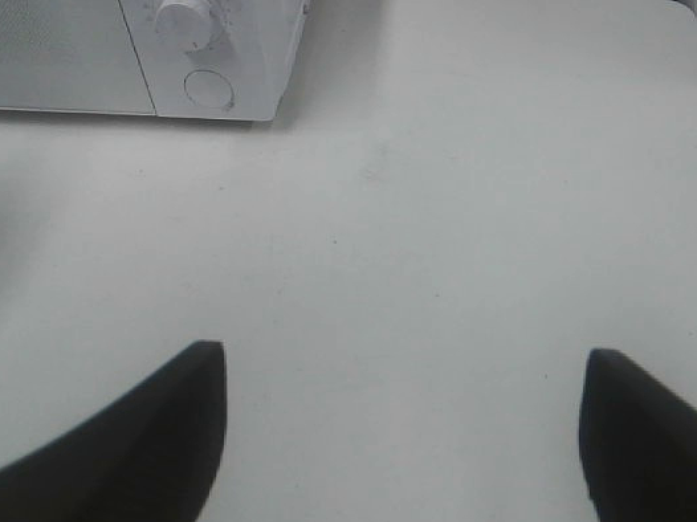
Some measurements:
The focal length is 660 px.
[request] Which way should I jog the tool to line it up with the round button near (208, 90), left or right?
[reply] left
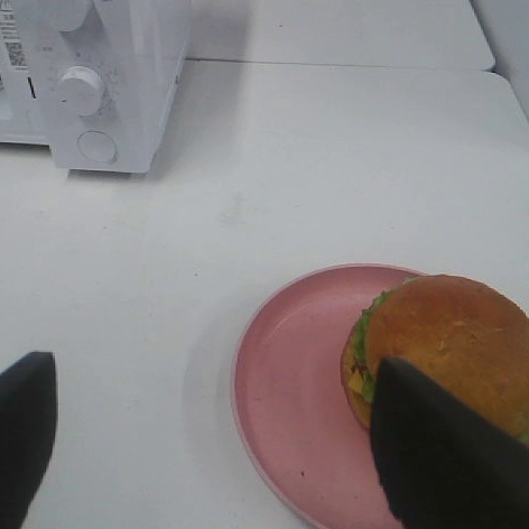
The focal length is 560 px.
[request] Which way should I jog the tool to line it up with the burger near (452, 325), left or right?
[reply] right
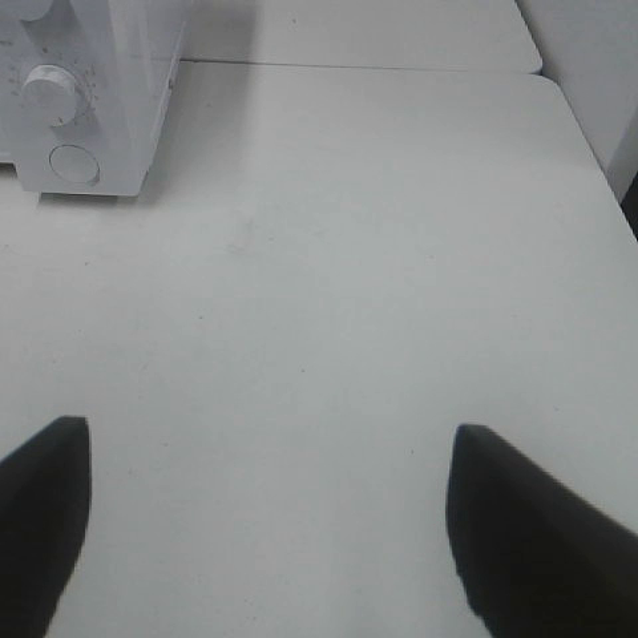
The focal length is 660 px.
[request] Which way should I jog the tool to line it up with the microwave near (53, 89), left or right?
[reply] left
